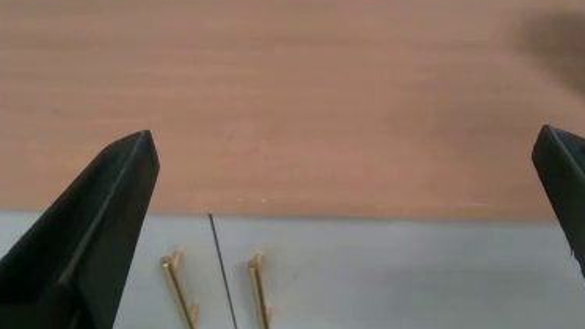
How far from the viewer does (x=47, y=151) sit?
475 mm

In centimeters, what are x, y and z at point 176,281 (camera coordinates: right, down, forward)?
(-11.5, 11.6, 50.5)

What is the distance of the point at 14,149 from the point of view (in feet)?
1.572

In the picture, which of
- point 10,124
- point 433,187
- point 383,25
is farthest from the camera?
point 383,25

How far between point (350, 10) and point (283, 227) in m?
0.363

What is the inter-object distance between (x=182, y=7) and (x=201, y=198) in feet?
1.238

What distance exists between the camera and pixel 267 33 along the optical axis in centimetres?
63.0

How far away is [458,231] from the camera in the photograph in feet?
1.398

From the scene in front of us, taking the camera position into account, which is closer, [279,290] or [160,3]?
[279,290]

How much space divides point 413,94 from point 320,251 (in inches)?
7.46

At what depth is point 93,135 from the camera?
490 millimetres

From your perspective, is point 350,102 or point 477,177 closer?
point 477,177

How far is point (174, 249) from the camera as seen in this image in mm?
481

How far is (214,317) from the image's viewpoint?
581mm

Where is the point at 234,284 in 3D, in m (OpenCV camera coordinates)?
(-0.059, 0.122, 0.519)

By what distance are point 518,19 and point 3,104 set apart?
2.026ft

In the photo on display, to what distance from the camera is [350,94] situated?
52.4cm

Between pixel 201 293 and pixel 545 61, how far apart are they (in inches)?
18.15

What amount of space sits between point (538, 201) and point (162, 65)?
1.367 ft

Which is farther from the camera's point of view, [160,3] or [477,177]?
[160,3]

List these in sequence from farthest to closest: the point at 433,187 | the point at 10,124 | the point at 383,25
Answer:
the point at 383,25 > the point at 10,124 > the point at 433,187

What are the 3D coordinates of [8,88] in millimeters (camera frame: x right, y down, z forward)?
(-308, -83, 558)

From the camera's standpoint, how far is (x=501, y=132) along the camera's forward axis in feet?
1.540
